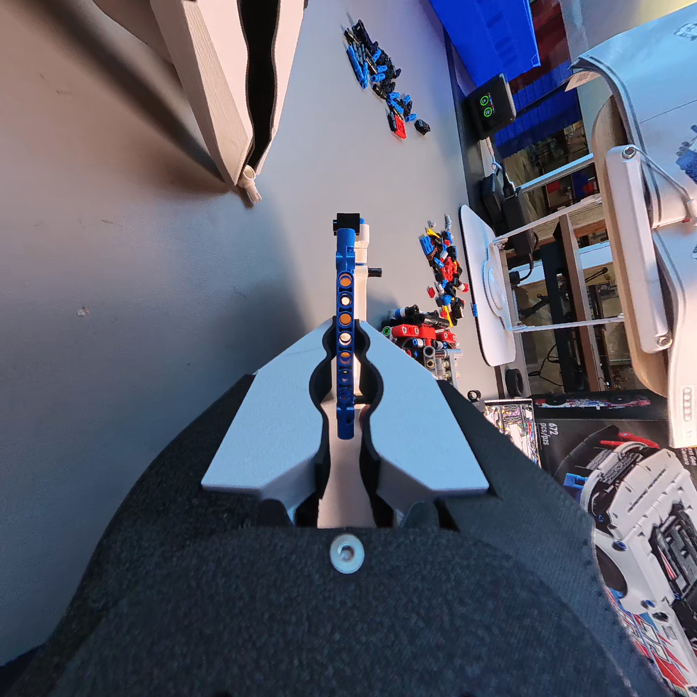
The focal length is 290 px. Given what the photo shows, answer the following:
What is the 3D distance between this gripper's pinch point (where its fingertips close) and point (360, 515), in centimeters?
11.8

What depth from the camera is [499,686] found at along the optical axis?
1.46 inches

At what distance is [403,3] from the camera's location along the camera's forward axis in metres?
0.356

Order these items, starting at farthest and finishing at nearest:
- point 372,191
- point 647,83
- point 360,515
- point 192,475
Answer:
point 647,83
point 372,191
point 360,515
point 192,475

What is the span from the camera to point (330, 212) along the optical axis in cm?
19.8

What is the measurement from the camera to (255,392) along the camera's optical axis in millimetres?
89

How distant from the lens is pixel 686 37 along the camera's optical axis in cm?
28.6

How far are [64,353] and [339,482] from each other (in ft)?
0.446

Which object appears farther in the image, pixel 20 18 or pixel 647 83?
pixel 647 83

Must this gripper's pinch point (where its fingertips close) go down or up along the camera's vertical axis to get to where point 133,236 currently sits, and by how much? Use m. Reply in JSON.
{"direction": "up", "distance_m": 0.028}

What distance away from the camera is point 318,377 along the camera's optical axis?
3.87 inches

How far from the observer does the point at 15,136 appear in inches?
3.59

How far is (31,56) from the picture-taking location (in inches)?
3.80

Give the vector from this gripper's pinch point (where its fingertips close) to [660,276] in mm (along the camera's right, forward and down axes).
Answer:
(316, 144, -59)

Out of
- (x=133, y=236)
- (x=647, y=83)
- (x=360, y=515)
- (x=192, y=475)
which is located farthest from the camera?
(x=647, y=83)

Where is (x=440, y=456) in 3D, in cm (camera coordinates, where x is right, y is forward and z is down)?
(2.2, 7.0, 2.6)

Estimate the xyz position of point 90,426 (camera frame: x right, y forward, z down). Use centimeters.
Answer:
(-8.3, 9.4, 2.5)

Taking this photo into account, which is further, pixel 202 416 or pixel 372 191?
pixel 372 191

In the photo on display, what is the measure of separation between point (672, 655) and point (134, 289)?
2.021 ft

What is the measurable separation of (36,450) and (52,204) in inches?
3.04

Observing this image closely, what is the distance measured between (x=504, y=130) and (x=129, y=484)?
5.379m

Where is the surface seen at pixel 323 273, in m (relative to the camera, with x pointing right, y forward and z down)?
(-0.016, 0.185, -0.047)

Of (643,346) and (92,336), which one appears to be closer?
(92,336)

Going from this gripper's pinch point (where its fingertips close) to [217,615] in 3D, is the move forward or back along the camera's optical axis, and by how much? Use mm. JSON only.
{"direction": "back", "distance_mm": 110}

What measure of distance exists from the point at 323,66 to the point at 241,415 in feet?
0.871

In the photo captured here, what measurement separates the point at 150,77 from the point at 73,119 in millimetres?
42

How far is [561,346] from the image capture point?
4.849ft
